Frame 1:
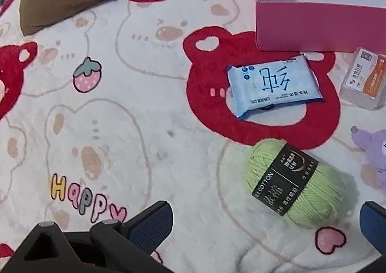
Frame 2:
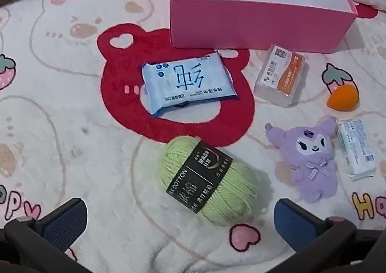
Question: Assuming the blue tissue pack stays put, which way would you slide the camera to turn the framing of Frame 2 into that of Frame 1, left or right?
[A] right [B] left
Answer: [B]

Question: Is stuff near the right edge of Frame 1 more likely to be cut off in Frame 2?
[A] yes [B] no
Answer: [B]

